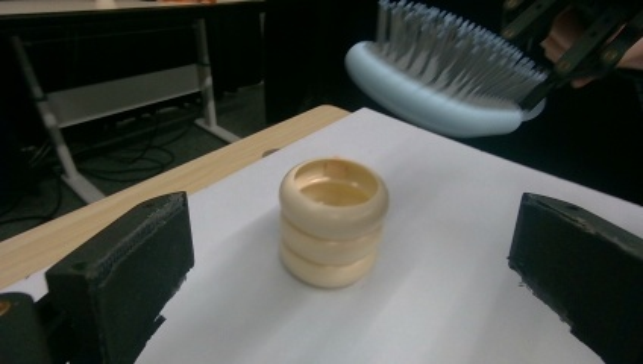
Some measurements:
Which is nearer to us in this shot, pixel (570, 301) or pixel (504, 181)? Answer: Between pixel (570, 301) and pixel (504, 181), the lens is nearest to pixel (570, 301).
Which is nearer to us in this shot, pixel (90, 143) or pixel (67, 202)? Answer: Between pixel (90, 143) and pixel (67, 202), the lens is nearest to pixel (67, 202).
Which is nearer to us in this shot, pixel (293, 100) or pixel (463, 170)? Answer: Between pixel (293, 100) and pixel (463, 170), the lens is nearest to pixel (463, 170).
